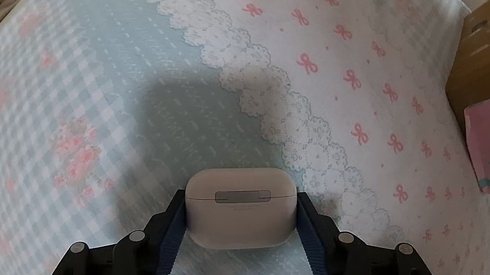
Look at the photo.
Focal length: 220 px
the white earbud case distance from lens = 8.2 cm
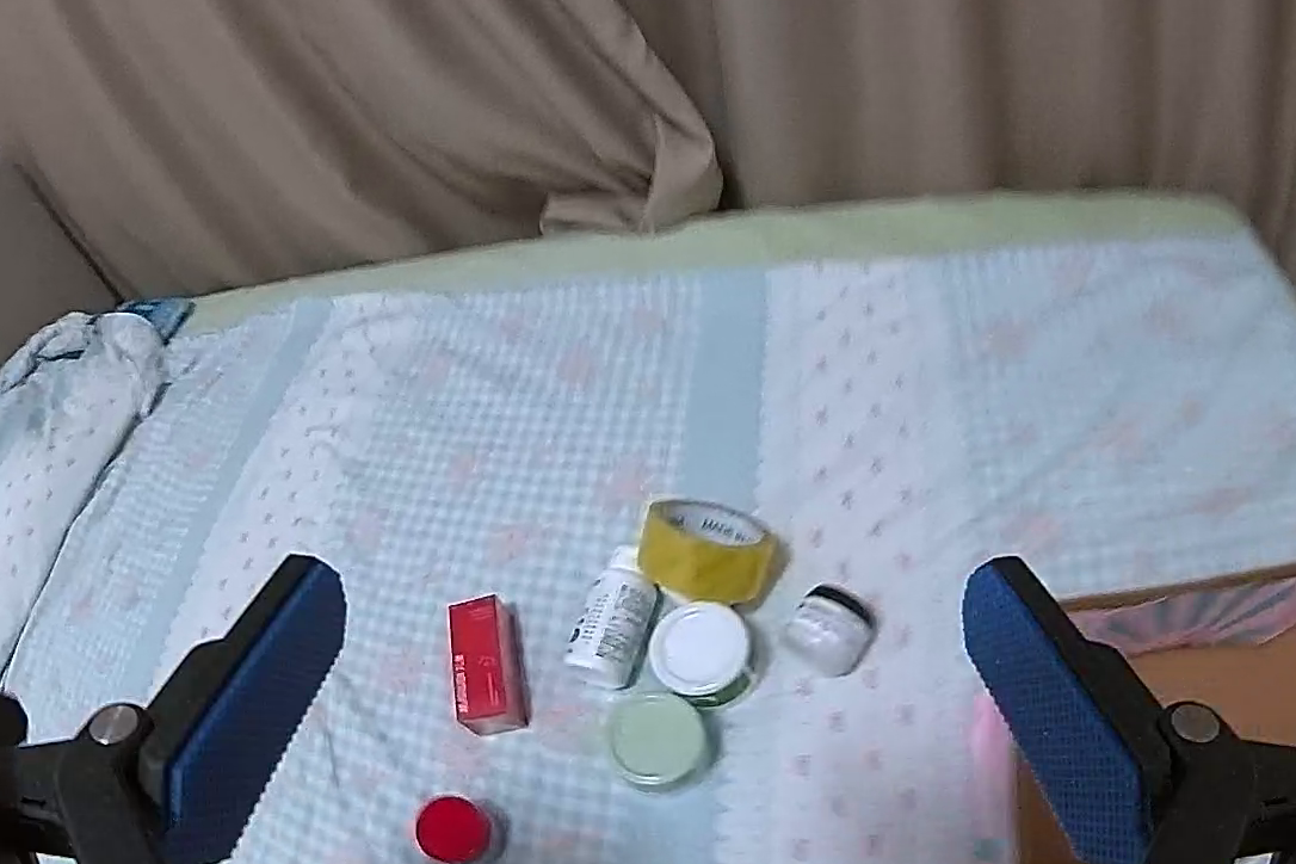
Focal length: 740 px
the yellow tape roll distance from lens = 49.4 cm
